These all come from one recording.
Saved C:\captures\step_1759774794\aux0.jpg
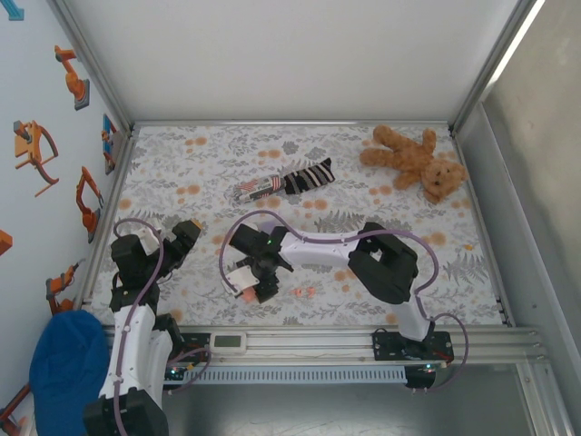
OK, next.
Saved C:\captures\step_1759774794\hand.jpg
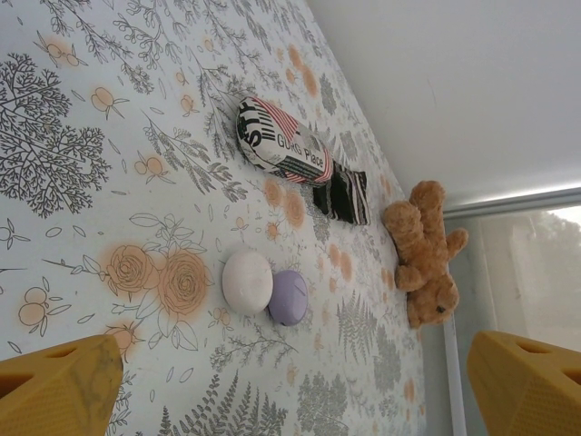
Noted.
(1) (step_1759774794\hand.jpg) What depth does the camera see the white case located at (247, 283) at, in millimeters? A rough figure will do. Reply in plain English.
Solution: Close to 260 mm.
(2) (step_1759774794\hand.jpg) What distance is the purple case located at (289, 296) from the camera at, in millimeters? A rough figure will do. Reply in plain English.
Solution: It's roughly 309 mm from the lens.
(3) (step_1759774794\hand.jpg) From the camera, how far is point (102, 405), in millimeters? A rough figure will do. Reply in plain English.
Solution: 86 mm.
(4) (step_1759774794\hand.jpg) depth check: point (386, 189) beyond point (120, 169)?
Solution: Yes
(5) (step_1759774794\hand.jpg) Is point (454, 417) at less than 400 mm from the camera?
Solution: No
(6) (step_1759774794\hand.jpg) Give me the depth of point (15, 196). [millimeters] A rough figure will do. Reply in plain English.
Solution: That's 158 mm.
